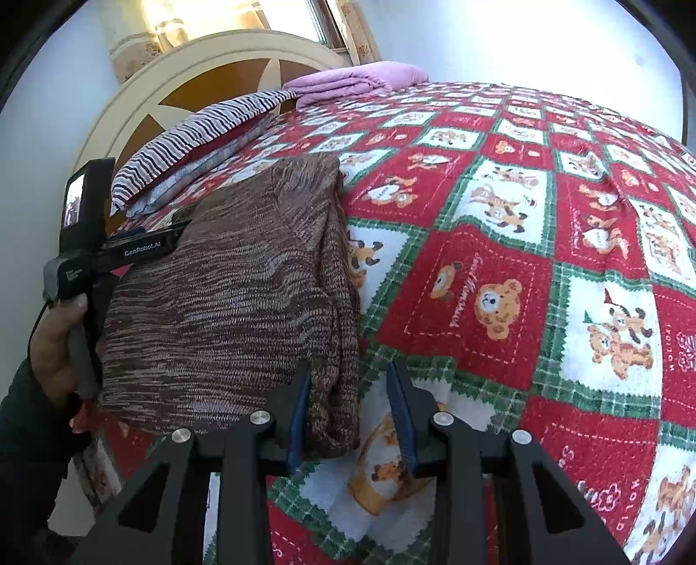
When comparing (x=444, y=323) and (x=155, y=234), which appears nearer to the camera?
(x=444, y=323)

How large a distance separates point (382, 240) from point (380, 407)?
11.4 cm

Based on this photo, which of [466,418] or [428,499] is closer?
[428,499]

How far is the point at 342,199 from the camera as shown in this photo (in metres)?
0.23

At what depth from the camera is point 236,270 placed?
152 mm

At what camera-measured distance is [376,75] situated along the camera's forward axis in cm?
72.4

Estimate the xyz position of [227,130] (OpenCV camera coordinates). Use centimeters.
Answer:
(-32.6, -45.3, 55.7)

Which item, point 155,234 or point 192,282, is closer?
point 192,282

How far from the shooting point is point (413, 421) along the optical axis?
0.238 feet

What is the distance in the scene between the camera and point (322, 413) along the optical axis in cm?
9.4

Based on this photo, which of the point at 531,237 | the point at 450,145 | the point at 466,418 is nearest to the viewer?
the point at 466,418

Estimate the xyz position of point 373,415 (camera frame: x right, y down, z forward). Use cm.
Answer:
(1.0, 4.9, 10.5)

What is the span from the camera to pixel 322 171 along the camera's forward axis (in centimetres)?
19.8

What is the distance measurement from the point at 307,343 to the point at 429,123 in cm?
40.6

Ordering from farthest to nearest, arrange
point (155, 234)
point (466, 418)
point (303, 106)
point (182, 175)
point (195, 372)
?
1. point (303, 106)
2. point (182, 175)
3. point (155, 234)
4. point (195, 372)
5. point (466, 418)

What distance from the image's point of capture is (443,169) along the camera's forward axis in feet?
0.77

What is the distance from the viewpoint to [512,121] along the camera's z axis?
0.32 m

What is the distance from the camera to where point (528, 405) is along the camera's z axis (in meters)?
0.09

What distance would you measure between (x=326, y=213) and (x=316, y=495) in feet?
0.52

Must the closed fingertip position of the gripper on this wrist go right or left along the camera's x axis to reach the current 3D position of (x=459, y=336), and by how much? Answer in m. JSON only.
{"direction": "right", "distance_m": 0.051}

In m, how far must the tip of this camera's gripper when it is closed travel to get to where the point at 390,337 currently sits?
0.03

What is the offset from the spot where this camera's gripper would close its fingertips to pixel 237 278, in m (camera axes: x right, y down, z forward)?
(-0.067, -0.049, 0.020)

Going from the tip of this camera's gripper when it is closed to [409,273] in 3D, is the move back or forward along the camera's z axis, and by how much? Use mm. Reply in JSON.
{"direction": "forward", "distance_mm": 25}

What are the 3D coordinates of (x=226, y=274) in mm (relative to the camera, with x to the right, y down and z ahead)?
(-76, -15, 153)

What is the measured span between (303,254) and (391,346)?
0.07 m

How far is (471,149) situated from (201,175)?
622mm

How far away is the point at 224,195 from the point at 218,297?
0.14 meters
